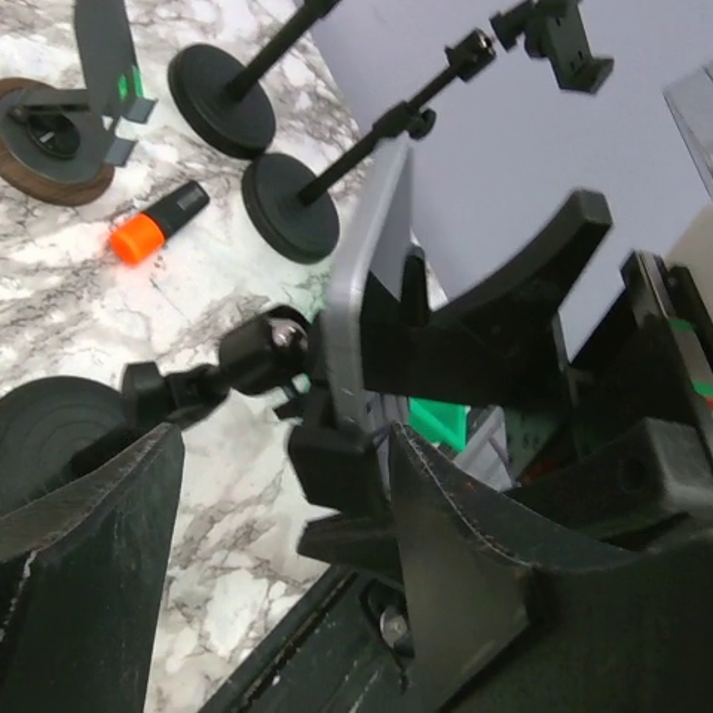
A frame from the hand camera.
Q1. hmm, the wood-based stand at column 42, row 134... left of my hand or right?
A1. Left.

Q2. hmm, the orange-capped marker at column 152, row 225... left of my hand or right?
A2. Left.

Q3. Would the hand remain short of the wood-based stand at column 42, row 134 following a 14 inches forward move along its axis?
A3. No.

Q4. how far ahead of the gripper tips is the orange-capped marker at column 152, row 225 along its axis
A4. Approximately 10.2 inches.

